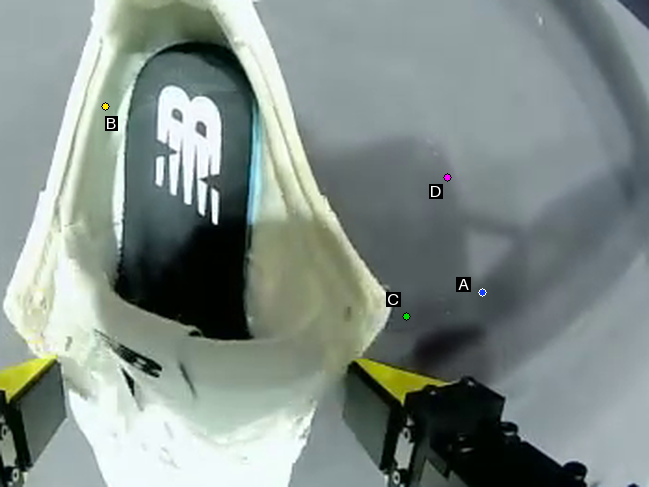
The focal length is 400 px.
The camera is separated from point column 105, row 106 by 12.0 cm.
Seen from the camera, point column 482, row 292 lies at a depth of 25.6 cm.
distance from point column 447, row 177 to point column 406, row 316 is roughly 9.0 cm
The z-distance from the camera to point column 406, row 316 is 23.9 cm.
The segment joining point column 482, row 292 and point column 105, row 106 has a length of 24.7 cm.
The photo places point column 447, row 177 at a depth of 24.3 cm.
